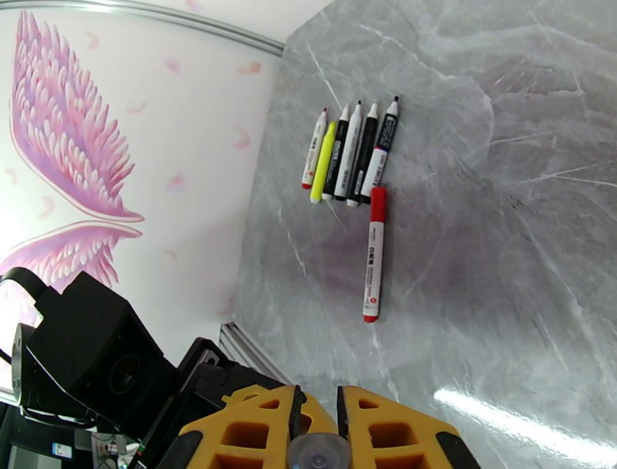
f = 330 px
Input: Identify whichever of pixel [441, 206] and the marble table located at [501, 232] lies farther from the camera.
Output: pixel [441, 206]
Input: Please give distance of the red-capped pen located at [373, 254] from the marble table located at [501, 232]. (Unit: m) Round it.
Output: 0.14 metres
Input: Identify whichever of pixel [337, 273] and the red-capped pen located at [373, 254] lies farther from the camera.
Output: pixel [337, 273]
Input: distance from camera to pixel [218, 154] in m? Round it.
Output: 0.73 metres
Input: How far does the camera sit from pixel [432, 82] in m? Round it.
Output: 0.31 metres
